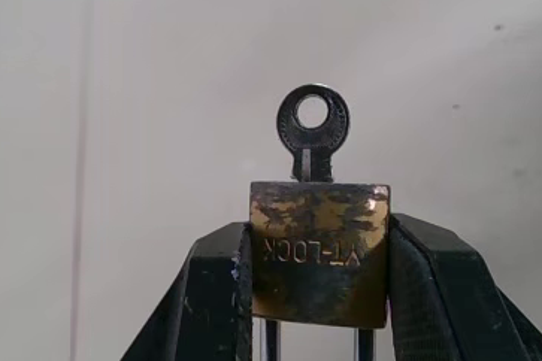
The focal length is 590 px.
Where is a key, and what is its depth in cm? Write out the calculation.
Position in the image: (314, 129)
Opposite edges: (278, 132), (348, 132)
Size in pixels = 348 − 278 = 70 px
Physical size ≈ 1.3 cm
Distance from the camera = focal length × physical size / size in pixels = 590 × 1.3 / 70 = 11.0 cm
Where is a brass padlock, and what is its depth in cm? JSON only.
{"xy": [320, 252], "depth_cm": 9.5}
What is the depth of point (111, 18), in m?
0.43
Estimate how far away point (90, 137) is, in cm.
36.1
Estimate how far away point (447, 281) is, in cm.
7.2
